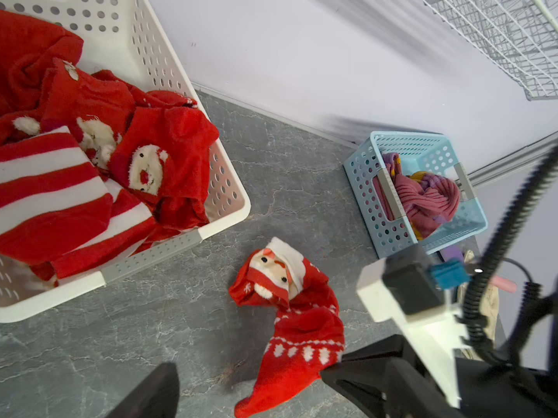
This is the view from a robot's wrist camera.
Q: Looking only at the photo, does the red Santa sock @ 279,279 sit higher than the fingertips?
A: yes
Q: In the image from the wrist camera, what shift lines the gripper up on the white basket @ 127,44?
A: 194 mm to the left, then 136 mm up
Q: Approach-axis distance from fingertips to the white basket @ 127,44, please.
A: 343 mm
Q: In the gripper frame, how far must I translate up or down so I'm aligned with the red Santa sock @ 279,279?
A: 88 mm down
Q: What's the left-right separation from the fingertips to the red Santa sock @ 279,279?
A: 4 mm to the right
